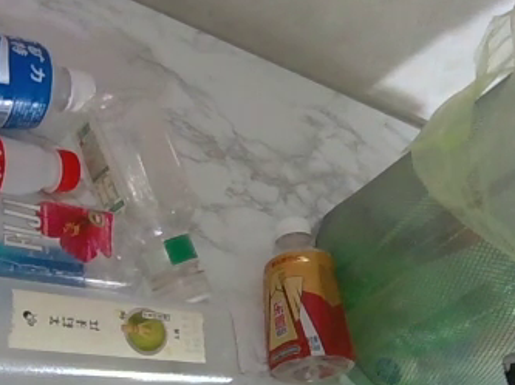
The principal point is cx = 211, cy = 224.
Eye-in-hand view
What is the position of the white label expressed in the camera frame? Axes: x right, y up, z backward. Answer in m. Answer: (-0.080, -0.062, -0.332)
